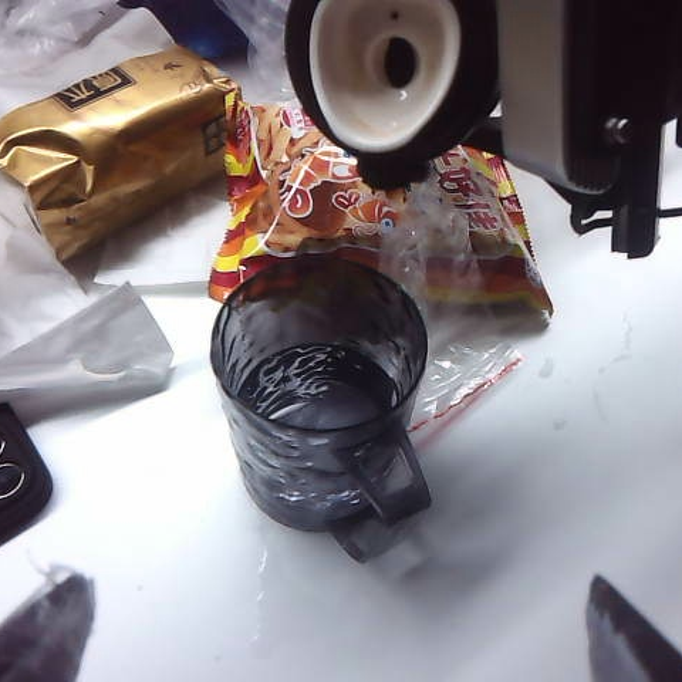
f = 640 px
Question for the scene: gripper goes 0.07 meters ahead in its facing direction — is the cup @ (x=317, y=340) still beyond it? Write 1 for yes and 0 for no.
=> 1
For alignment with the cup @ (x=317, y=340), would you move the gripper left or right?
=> left
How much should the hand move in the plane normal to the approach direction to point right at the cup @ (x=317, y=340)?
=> 0.026 meters left; 0.055 meters down
